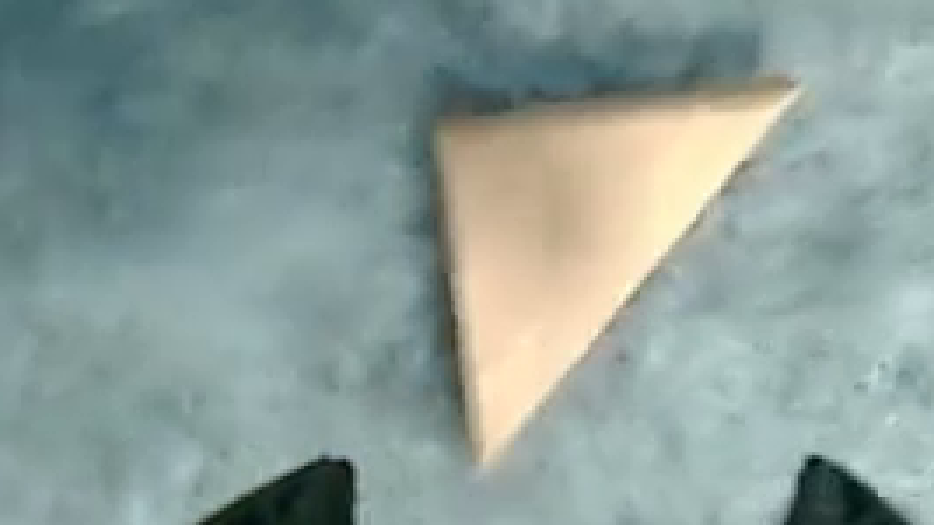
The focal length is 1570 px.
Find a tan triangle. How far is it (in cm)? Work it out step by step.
Position in the image: (575, 197)
Opposite edges: (453, 120), (644, 279)
Size in the image = sqrt((644 - 453)**2 + (279 - 120)**2) = 249 px
True size ~ 2.4 cm
Depth = focal length * true size / size in the image = 1570 * 2.4 / 249 = 15.1 cm
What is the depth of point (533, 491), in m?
0.162
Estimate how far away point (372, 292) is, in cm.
15.6
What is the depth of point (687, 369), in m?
0.160
